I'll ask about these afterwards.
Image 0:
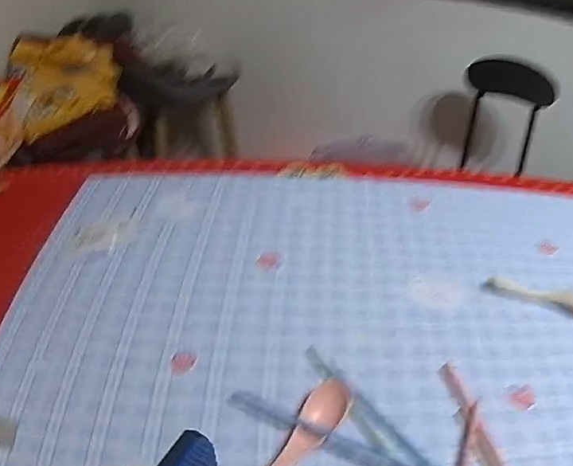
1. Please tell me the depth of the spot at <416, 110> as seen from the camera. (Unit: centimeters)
140.5
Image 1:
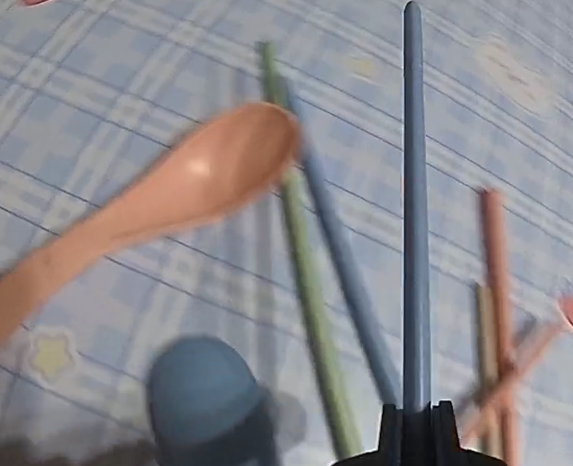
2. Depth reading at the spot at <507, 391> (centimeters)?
18.4
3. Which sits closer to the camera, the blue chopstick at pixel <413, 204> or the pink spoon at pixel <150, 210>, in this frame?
blue chopstick
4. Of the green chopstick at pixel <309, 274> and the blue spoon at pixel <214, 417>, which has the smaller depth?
blue spoon
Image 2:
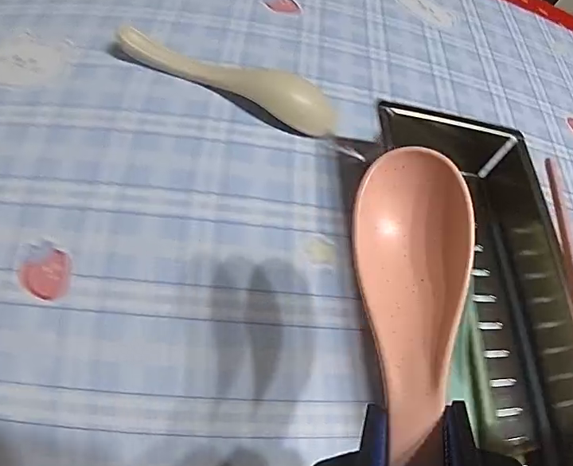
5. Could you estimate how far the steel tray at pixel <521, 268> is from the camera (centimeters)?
24.9
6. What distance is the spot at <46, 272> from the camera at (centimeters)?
20.6
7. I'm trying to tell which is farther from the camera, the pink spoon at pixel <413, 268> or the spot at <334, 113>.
spot at <334, 113>
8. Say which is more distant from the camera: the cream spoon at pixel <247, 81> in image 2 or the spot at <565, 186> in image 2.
spot at <565, 186> in image 2
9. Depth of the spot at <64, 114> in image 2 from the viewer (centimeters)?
25.2
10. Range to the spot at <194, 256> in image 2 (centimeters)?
22.6
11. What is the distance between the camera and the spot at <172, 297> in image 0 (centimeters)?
52.1
